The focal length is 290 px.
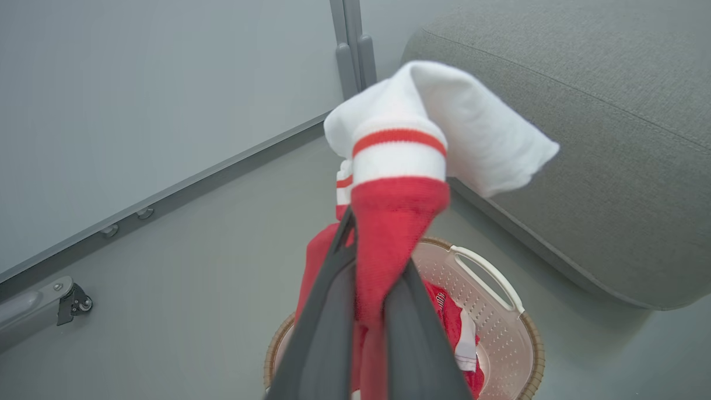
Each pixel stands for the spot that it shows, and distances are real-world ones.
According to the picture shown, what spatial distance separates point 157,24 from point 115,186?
336 mm

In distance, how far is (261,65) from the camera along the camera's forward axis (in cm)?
61.1

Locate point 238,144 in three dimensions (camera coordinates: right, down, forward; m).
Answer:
(-0.283, -0.134, 0.691)

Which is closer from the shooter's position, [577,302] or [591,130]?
[591,130]

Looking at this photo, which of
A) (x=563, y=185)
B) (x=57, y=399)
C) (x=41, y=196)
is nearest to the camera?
(x=563, y=185)

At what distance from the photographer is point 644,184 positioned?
0.930 feet

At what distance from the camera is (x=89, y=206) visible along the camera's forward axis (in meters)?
0.577

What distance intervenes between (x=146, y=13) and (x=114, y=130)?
0.222m

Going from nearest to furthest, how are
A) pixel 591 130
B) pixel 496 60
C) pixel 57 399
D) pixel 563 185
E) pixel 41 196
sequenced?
pixel 591 130 < pixel 563 185 < pixel 496 60 < pixel 57 399 < pixel 41 196

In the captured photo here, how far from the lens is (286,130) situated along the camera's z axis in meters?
0.743

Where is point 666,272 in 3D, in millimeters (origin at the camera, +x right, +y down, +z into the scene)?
(354, 83, 303)

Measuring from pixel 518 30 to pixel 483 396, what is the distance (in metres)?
0.512

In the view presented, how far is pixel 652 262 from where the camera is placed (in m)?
0.308

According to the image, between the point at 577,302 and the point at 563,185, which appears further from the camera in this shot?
the point at 577,302

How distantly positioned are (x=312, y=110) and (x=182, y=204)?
409mm

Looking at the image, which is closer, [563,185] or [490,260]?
[563,185]

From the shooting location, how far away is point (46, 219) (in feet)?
1.777

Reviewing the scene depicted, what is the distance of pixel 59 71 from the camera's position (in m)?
0.430

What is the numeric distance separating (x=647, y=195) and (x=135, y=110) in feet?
2.558

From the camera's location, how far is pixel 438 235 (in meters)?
0.582

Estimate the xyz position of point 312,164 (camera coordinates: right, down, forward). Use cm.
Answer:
(-11.3, -9.6, 76.2)

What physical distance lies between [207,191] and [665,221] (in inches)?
33.44

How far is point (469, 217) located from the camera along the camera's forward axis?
0.603m
